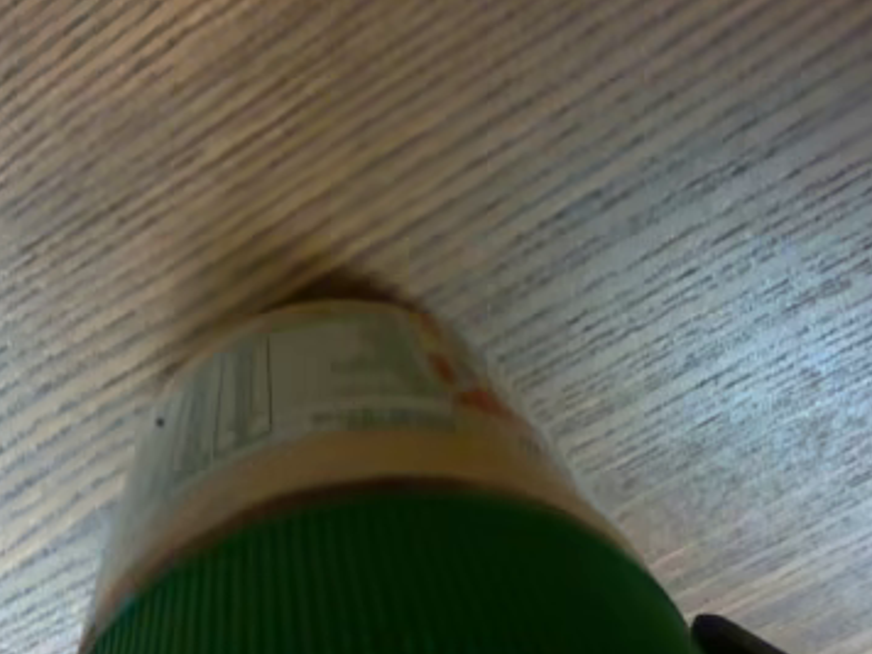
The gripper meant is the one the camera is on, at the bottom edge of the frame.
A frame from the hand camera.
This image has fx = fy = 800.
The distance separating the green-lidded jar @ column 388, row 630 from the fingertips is 4.4 cm.
